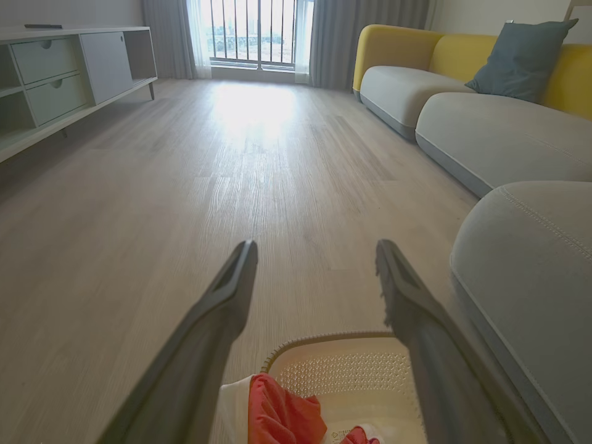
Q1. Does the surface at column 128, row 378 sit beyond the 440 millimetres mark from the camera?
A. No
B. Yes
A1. B

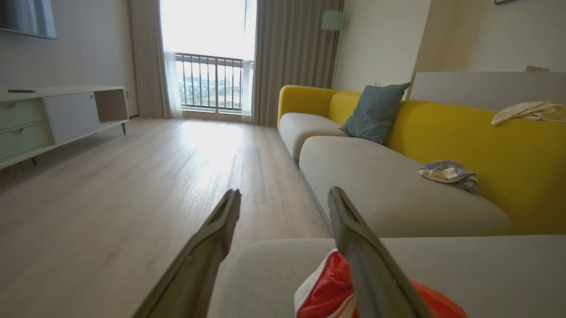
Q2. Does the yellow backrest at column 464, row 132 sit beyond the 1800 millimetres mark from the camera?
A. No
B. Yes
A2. A

